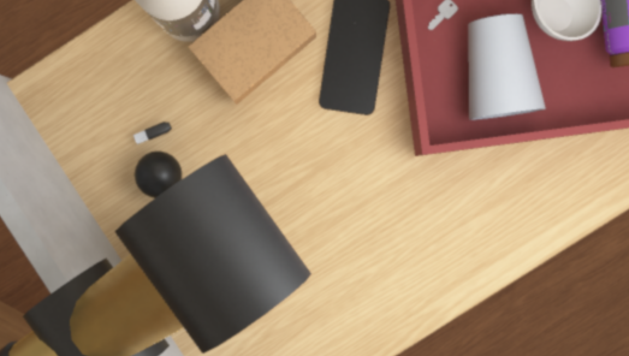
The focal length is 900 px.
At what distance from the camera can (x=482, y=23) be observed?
3.381ft

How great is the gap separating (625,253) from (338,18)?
1128 millimetres

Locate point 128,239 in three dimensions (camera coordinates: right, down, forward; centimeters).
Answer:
(-11.4, 3.8, 54.6)

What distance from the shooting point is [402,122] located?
1.101 metres

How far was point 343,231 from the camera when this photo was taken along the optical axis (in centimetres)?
110.0

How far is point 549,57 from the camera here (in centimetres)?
109.9

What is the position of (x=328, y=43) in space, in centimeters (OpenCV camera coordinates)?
(1.7, -16.1, 109.2)

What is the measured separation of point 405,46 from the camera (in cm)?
105.4

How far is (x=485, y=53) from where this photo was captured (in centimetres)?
102.7

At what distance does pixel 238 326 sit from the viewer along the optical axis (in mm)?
529

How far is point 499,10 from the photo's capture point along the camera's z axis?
1.098 m

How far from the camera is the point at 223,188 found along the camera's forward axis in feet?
1.781

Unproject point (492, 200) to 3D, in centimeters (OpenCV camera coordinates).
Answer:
(21.7, 2.7, 110.2)
